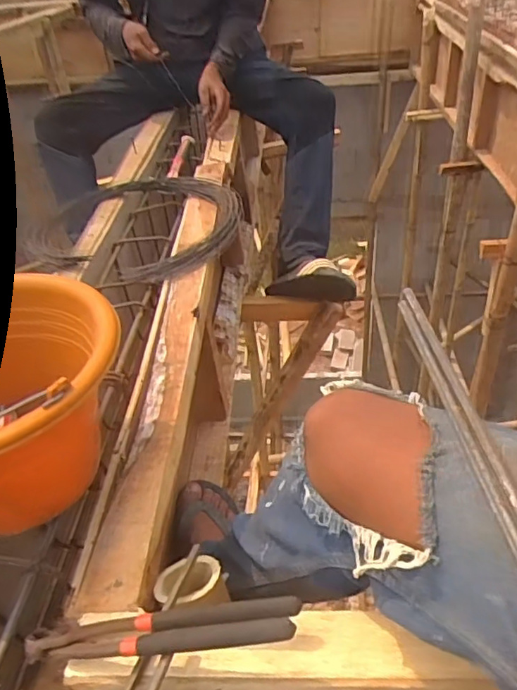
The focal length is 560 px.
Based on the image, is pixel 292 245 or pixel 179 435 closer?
pixel 179 435

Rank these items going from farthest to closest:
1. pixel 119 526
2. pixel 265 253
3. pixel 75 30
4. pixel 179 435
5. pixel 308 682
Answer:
pixel 75 30 → pixel 265 253 → pixel 179 435 → pixel 119 526 → pixel 308 682

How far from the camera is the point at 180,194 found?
1.078 metres

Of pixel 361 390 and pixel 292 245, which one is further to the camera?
pixel 292 245

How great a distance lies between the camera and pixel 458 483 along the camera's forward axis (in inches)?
14.49

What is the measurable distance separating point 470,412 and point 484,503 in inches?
2.79

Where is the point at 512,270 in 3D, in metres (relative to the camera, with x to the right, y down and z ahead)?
(0.901, -0.263, 1.972)

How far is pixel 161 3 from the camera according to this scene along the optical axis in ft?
4.184

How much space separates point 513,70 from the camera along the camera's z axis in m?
1.981

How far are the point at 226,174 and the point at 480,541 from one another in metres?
0.917

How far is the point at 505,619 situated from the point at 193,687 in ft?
0.782

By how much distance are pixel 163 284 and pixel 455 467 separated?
554 mm

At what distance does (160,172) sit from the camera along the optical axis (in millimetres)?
1234

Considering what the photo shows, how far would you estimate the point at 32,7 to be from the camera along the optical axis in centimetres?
227.1

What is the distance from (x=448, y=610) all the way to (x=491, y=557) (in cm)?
4.8

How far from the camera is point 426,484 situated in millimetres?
364

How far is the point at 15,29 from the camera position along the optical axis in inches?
92.30

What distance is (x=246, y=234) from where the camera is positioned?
1.420 m

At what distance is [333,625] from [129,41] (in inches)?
47.07

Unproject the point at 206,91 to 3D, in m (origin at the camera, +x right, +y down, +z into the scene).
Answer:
(-0.115, -0.561, 1.232)

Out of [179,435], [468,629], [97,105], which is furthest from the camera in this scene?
[97,105]

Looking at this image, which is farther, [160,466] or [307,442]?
[160,466]

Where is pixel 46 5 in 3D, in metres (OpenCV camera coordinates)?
(-0.875, -1.399, 2.290)
